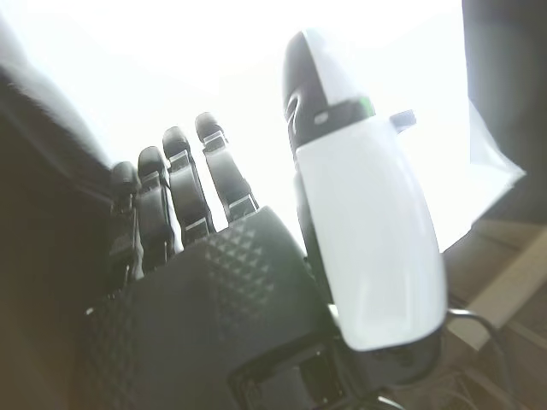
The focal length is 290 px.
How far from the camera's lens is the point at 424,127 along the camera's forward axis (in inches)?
18.32

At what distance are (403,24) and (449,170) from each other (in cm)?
27.6

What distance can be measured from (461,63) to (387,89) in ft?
0.460

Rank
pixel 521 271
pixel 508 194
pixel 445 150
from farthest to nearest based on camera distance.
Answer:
pixel 521 271, pixel 508 194, pixel 445 150

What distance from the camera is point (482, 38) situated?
421mm

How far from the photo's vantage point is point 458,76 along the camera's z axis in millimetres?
440

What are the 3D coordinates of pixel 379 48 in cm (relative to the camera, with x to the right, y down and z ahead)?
(12.9, -24.6, 37.4)

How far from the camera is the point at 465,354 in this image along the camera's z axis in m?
1.695

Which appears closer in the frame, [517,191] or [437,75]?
[437,75]

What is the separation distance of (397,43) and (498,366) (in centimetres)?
193.9

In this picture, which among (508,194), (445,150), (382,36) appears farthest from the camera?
(508,194)

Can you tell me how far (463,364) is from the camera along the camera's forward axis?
168.7 cm

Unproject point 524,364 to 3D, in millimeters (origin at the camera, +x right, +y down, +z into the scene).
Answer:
(1346, 754, 1539)

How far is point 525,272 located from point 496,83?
167.3cm

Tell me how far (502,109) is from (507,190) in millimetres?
175

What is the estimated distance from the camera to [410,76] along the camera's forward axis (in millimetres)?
412

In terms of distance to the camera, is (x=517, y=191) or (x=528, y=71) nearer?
(x=528, y=71)

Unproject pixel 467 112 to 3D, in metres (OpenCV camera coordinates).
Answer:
(0.319, -0.206, 0.482)

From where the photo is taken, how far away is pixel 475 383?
163.2cm

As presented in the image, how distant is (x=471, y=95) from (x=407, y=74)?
17.8 centimetres

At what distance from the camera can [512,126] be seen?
50.7cm

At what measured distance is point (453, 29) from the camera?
0.398m

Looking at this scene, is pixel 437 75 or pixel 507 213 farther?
pixel 507 213
